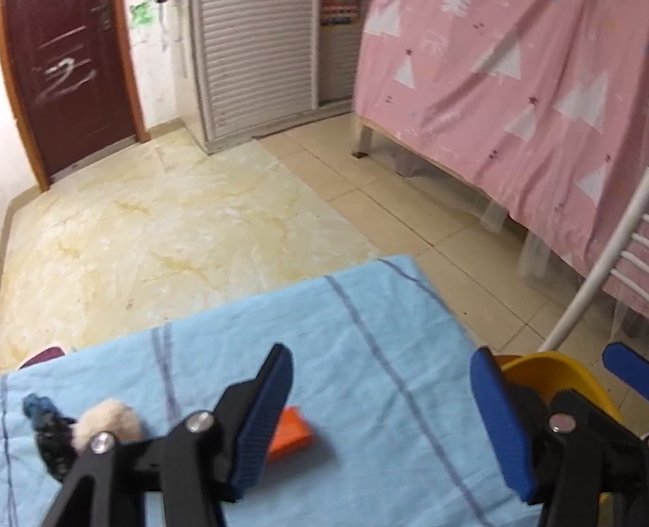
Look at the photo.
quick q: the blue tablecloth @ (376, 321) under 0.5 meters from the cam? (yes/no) yes
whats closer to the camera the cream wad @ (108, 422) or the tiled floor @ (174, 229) cream wad
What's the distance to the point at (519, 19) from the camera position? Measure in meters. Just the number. 0.906
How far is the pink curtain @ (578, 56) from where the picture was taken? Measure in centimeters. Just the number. 81.6
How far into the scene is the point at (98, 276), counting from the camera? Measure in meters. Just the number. 1.358
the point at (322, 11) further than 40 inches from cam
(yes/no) yes
